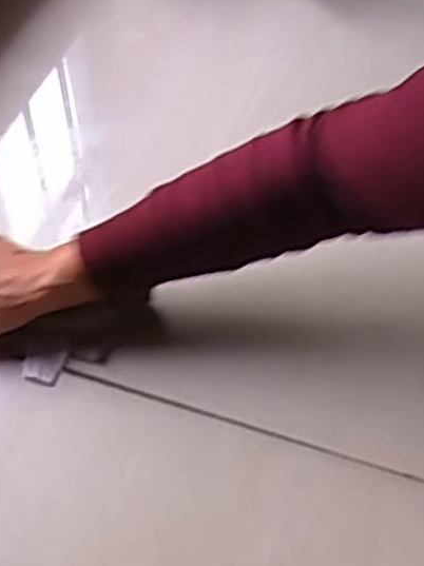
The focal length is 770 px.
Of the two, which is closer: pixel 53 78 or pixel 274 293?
pixel 274 293

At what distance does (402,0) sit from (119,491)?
62.7cm

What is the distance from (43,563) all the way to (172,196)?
23.2 centimetres

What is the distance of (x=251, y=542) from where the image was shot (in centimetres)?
47.0

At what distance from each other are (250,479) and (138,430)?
0.257ft

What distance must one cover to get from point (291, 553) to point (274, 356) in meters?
0.133

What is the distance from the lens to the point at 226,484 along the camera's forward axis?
489mm

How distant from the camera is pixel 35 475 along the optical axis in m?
0.491

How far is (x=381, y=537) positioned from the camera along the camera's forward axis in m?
0.475

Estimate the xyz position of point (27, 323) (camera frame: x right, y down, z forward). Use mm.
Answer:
(-125, 27, 526)

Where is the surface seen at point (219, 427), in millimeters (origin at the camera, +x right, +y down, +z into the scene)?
(5, 93, 514)

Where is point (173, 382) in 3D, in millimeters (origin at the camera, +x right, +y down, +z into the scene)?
(-26, 66, 534)

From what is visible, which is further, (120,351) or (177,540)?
(120,351)

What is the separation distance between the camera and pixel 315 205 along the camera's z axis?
0.489 m

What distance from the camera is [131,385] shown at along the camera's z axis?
53.2 centimetres

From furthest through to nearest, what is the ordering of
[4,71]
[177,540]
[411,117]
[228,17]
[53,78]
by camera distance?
[53,78] → [4,71] → [228,17] → [177,540] → [411,117]

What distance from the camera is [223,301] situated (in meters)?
0.543

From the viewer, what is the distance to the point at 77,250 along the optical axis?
1.653 ft

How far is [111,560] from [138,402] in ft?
0.331

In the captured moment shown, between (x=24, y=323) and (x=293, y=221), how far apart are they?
0.193 metres

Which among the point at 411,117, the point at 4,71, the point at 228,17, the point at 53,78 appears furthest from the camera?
the point at 53,78

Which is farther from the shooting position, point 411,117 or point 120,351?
point 120,351

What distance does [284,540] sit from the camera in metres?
0.472
